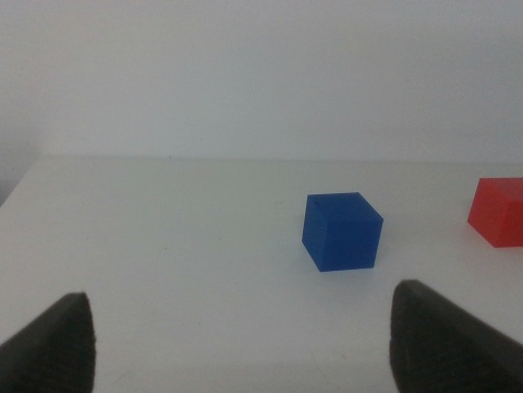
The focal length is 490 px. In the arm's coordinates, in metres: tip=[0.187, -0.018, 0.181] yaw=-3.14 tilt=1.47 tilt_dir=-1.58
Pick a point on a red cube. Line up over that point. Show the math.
Red cube: at (512, 206)
Going straight down, the gripper lands: below the picture
Error right in the picture ≈ 0.273 m
Error up in the picture ≈ 0.325 m
Picture right, in the arm's axes = (cos(yaw), sin(yaw)) = (cos(-3.14), sin(-3.14)) = (-1.000, -0.002)
Picture up, in the arm's axes = (-sin(yaw), cos(yaw)) = (0.002, -1.000)
Move = error right × picture right + error up × picture up = 0.273 × (-1.000, -0.002) + 0.325 × (0.002, -1.000) = (-0.272, -0.326) m
New position = tip + move = (0.187, -0.018) + (-0.272, -0.326) = (-0.085, -0.344) m
Length of the move = √((-0.272)² + (-0.326)²) = 0.425 m
Lined up to begin with (within 0.02 m)? 0.425 ≥ 0.02, so no
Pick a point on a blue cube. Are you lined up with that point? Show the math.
Blue cube: at (343, 223)
Going straight down, the gripper lands: below the picture
Error right in the picture ≈ 0.099 m
Error up in the picture ≈ 0.271 m
Picture right, in the arm's axes = (cos(yaw), sin(yaw)) = (cos(-3.14), sin(-3.14)) = (-1.000, -0.002)
Picture up, in the arm's axes = (-sin(yaw), cos(yaw)) = (0.002, -1.000)
Move = error right × picture right + error up × picture up = 0.099 × (-1.000, -0.002) + 0.271 × (0.002, -1.000) = (-0.098, -0.271) m
New position = tip + move = (0.187, -0.018) + (-0.098, -0.271) = (0.089, -0.289) m
Length of the move = √((-0.098)² + (-0.271)²) = 0.288 m
Lined up (within 0.02 m)? 0.288 ≥ 0.02, so no
